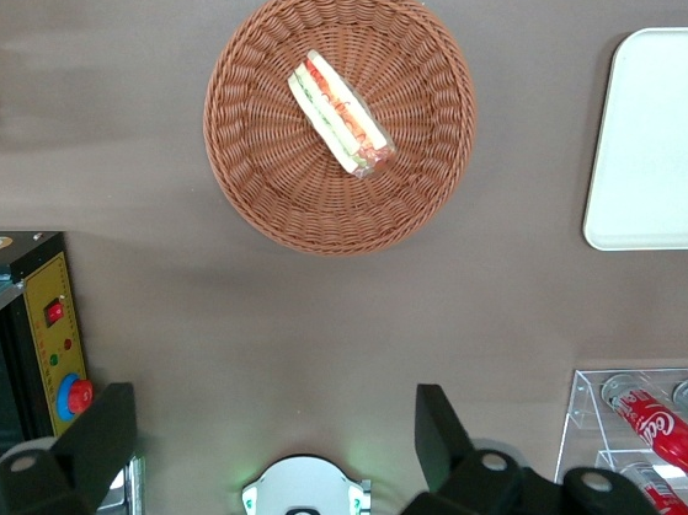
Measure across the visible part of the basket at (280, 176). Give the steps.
Physical size ≈ 29.0 cm
Opposite edges: (204, 117), (474, 117)
Apparent size = 474 − 204 = 270 px
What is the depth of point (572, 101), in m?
0.563
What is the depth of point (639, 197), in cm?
60.0
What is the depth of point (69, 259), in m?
0.621
